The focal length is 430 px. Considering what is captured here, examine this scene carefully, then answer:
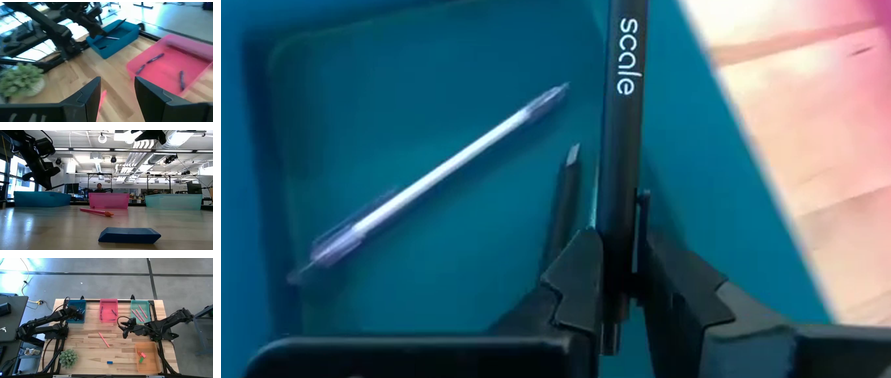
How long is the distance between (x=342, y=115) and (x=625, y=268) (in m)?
0.173

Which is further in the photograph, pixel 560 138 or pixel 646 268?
pixel 560 138

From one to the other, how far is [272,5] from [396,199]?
0.365 ft

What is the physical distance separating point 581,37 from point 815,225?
0.511 ft

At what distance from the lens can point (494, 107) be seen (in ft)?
0.702

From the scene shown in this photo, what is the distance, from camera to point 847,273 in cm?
19.7

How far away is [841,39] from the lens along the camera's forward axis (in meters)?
0.235

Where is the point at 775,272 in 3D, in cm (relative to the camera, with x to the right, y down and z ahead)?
(7.6, 2.9, 14.1)

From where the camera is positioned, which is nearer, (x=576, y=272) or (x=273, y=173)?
(x=576, y=272)

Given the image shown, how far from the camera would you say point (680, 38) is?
16.1 cm

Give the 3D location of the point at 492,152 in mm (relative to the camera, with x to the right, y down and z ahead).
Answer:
(-30, -18, 207)

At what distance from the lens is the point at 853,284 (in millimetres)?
196

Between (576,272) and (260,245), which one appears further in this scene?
(260,245)

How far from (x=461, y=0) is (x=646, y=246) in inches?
7.59

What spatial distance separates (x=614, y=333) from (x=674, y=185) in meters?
0.114

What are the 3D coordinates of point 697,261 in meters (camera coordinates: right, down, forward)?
(0.028, 0.015, 0.083)

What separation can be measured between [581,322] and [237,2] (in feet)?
0.731

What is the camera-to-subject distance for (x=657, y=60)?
18.2cm

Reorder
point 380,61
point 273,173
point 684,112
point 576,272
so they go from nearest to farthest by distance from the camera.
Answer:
1. point 576,272
2. point 684,112
3. point 273,173
4. point 380,61

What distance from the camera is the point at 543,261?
19.2cm

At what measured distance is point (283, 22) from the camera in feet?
0.697

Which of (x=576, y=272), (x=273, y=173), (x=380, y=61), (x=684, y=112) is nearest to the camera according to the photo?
(x=576, y=272)

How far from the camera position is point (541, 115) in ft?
0.701
